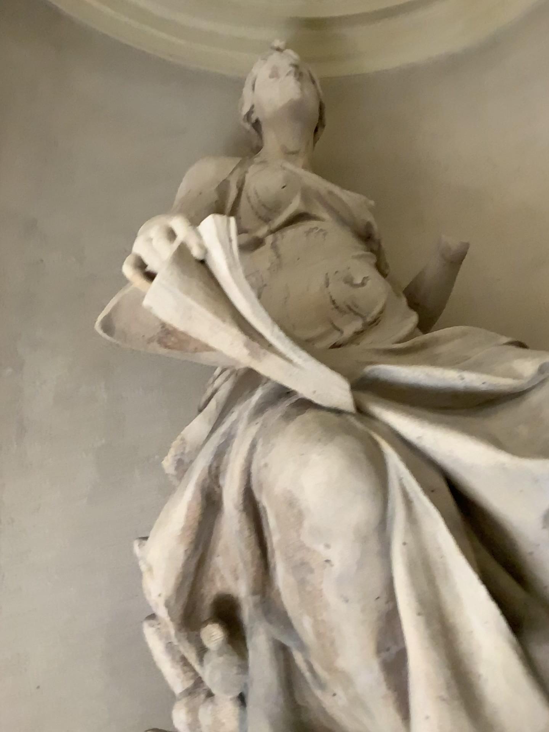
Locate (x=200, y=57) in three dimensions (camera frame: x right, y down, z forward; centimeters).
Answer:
(-43, -174, 345)

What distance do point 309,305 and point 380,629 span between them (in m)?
1.00

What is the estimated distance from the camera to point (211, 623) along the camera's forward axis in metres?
1.47

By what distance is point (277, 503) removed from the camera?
1.16m

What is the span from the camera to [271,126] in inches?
98.3

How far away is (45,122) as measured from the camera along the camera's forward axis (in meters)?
2.62

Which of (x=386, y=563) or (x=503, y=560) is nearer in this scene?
(x=386, y=563)

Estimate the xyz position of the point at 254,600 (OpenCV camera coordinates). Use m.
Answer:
(-0.05, 0.55, 1.41)

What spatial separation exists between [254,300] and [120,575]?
1227 millimetres

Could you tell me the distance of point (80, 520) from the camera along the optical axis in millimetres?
2029

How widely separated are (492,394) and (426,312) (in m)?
0.90

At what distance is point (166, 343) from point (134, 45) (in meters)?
2.45

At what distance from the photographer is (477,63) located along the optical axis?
3375mm

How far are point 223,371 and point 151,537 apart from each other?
52 centimetres

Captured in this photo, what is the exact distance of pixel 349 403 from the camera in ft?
4.13

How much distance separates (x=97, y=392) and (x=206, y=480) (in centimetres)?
105

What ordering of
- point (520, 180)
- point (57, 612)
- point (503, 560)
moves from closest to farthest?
point (503, 560) < point (57, 612) < point (520, 180)

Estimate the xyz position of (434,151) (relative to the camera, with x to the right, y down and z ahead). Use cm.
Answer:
(84, -112, 322)

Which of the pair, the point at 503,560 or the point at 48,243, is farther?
the point at 48,243

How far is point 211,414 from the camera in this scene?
1684 mm

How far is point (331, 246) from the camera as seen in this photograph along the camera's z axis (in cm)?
208

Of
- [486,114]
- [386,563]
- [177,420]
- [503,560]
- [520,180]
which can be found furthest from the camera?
[486,114]

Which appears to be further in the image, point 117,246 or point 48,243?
point 117,246
